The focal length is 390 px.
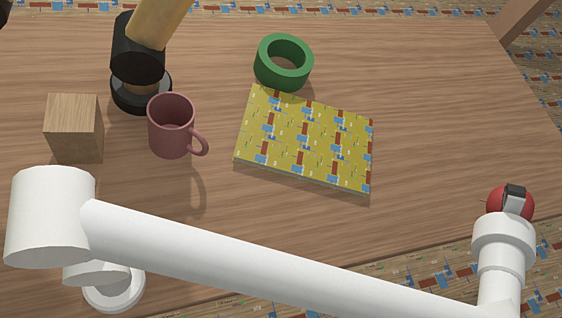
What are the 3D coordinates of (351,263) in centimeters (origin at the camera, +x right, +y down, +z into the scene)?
(11.2, 16.5, 61.3)

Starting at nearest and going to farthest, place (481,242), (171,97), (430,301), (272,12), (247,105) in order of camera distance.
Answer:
(430,301) < (481,242) < (171,97) < (247,105) < (272,12)

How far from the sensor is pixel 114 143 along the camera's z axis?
1.999 feet

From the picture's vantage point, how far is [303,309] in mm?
1292

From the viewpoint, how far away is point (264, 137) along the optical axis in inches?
26.29

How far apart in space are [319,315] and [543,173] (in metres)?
0.81

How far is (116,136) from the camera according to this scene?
2.021ft

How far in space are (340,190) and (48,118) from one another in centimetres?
45.3

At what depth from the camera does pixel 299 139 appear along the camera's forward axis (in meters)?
0.69

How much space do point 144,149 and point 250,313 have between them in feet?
2.68

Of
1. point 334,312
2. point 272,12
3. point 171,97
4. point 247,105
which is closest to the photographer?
point 334,312

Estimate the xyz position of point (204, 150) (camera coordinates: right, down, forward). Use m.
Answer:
(-0.115, -0.013, 0.583)

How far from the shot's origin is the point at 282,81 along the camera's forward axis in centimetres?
71.7

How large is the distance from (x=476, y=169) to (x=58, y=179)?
747mm

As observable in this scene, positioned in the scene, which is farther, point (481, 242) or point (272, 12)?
point (272, 12)

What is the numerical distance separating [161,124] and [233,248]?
0.38 meters

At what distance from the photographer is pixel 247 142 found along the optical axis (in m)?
0.66

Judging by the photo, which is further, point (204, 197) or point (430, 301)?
point (204, 197)

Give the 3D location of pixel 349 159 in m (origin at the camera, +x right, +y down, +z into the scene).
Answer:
(0.122, 0.002, 0.691)

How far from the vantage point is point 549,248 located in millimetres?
1685

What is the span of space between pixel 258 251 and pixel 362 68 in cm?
61.1

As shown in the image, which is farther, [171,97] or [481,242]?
[171,97]

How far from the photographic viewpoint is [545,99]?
2.20m
